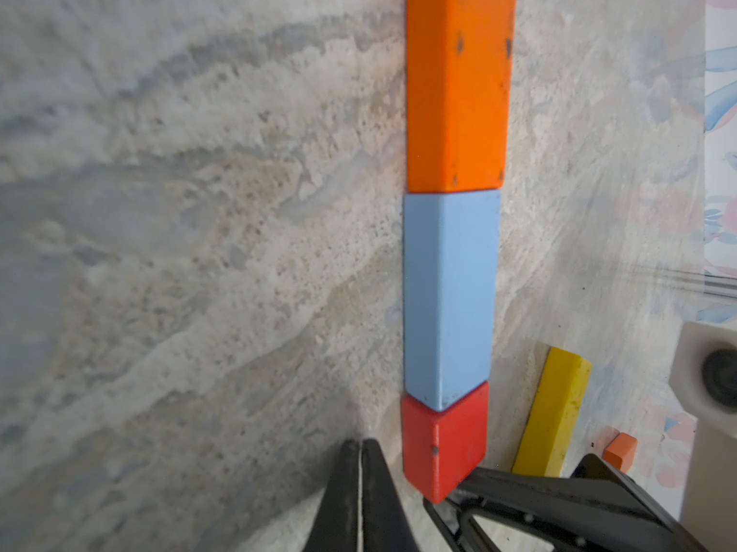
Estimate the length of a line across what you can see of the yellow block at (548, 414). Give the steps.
Real span ~ 2.7 cm
Opposite edges: (531, 409), (576, 423)
Span in pixels = sqrt((576 - 531)**2 + (423 - 409)**2) = 47 px
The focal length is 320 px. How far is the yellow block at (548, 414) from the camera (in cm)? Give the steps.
Distance = focal length * real span / span in pixels = 320 * 2.7 / 47 = 18.4 cm
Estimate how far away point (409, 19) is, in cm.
8.2
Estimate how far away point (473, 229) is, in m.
0.09
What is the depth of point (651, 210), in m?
0.28
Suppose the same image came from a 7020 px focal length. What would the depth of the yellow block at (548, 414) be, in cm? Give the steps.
Distance = focal length * real span / span in pixels = 7020 * 2.7 / 47 = 403.3 cm
